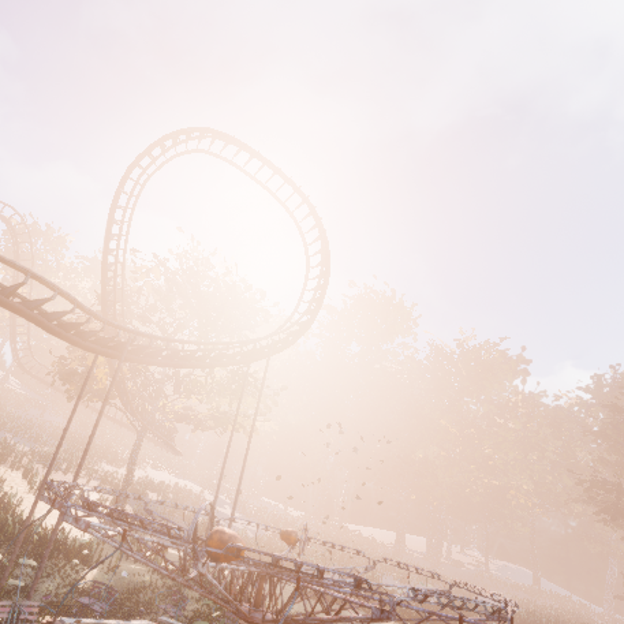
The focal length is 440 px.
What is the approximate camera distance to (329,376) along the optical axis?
2770 inches

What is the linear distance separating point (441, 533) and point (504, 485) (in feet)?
42.6

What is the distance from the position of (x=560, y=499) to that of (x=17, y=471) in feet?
235

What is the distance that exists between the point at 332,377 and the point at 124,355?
54.7 metres

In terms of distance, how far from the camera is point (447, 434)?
214ft

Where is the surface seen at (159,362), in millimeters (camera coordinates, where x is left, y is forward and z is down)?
(6993, 19328, 2294)

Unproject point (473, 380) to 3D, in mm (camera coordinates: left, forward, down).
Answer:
(-24873, 72798, 10610)

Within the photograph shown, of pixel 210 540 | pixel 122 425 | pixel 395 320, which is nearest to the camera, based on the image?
pixel 210 540

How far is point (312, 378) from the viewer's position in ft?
232

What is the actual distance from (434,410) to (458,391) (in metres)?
5.97

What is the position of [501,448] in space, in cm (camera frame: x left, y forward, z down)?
(-2689, 6781, 1956)

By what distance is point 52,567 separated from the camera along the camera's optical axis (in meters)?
16.8

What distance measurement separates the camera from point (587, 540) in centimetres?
7132

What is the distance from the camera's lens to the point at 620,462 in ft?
202

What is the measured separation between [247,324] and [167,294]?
23.0ft

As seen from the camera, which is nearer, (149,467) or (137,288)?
(137,288)

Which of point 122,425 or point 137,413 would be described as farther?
point 122,425

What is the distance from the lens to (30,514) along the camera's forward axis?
1568 cm

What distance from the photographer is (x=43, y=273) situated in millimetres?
62001

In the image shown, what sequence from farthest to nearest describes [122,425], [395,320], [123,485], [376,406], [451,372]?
[395,320]
[451,372]
[376,406]
[122,425]
[123,485]

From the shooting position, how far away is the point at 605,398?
7162cm

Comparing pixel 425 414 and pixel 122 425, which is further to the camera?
pixel 425 414

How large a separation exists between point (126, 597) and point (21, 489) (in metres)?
15.0
